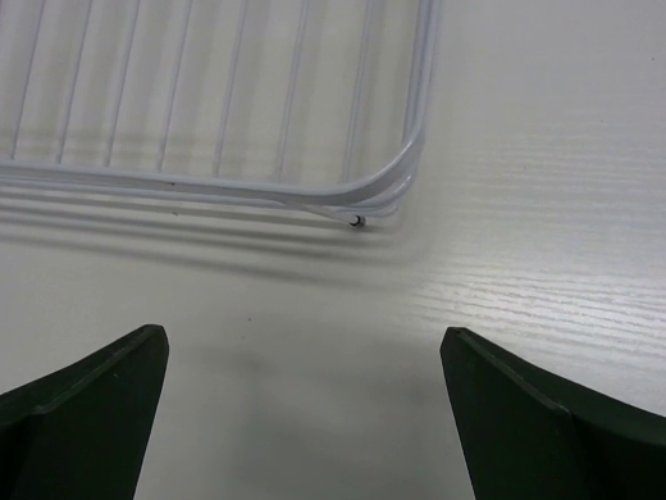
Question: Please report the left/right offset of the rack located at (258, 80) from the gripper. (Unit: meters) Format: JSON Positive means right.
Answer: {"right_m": -0.021}

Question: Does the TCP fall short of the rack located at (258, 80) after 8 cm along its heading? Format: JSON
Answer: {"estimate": true}

